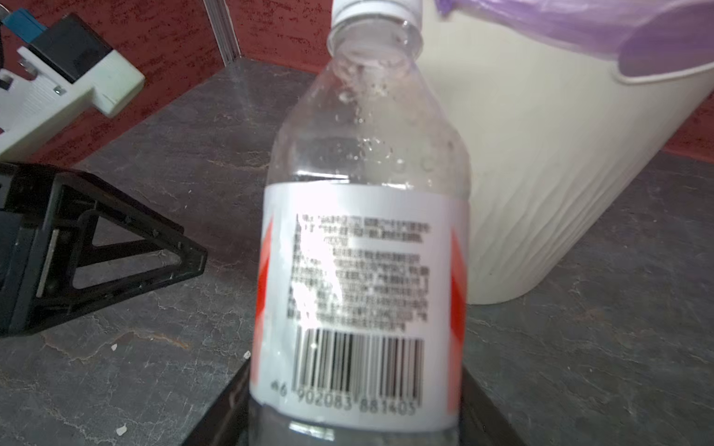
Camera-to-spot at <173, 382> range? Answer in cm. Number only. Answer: 30.6
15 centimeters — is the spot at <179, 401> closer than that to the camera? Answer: No
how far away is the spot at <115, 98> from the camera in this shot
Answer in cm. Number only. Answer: 17.2
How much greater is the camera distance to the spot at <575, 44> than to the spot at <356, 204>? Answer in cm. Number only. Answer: 5.6
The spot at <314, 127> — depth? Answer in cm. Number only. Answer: 7.9
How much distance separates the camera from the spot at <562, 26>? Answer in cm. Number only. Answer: 12.3
